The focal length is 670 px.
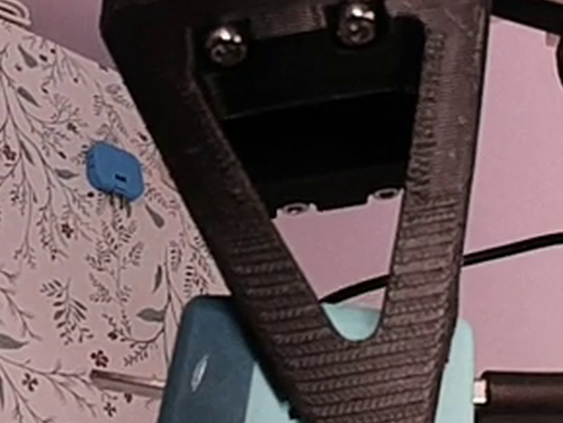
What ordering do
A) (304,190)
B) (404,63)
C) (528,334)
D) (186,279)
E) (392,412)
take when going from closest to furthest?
1. (392,412)
2. (404,63)
3. (304,190)
4. (528,334)
5. (186,279)

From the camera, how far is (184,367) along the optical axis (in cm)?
8.9

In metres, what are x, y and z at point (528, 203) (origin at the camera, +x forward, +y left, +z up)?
(0.675, -0.263, 0.005)

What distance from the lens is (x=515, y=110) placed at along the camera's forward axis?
708 mm

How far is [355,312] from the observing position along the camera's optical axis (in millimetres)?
90

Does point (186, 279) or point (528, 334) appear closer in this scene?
point (528, 334)

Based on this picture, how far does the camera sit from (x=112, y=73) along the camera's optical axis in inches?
31.58

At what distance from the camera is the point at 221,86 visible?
0.109m

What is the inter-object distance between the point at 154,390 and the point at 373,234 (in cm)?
33.8

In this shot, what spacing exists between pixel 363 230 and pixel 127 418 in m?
0.380

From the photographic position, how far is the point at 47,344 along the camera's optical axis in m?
0.508

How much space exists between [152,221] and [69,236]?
0.419 feet

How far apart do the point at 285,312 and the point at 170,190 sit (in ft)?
2.269

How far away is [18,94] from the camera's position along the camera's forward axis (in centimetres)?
63.8

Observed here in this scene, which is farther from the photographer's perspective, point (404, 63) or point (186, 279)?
point (186, 279)

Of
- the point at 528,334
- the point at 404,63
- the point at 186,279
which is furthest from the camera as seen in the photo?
the point at 186,279

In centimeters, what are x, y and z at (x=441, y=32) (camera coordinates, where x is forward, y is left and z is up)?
(9.4, -2.4, 2.6)

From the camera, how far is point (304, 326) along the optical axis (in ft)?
0.282

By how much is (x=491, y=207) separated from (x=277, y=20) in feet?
2.118

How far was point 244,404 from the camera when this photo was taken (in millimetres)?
85

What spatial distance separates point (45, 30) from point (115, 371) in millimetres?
460

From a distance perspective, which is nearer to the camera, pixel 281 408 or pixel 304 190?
pixel 281 408

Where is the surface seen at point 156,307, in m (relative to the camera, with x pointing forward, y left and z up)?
(0.637, 0.121, -0.094)
